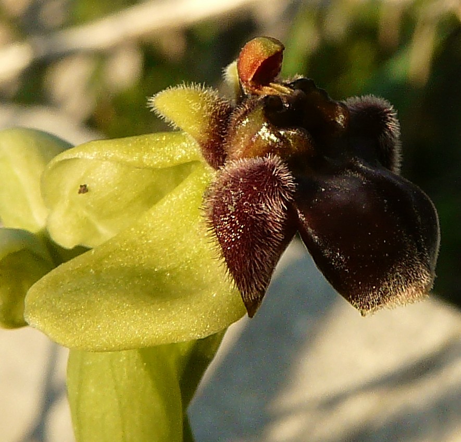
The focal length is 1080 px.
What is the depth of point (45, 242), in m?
0.050
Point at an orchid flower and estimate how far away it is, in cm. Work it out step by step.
Pixel: (309, 183)
Edge pixels: (177, 87), (427, 291)
Span in the image = sqrt((427 - 177)**2 + (291 - 87)**2) = 323 px
Actual span ~ 1.3 cm
Distance from the camera = focal length * actual span / span in the image = 1080 * 1.3 / 323 = 4.3 cm
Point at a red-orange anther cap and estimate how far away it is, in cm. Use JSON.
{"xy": [259, 62], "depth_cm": 4.3}
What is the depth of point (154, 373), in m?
0.047
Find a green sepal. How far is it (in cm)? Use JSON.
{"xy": [142, 282], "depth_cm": 4.4}
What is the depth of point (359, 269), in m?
0.041
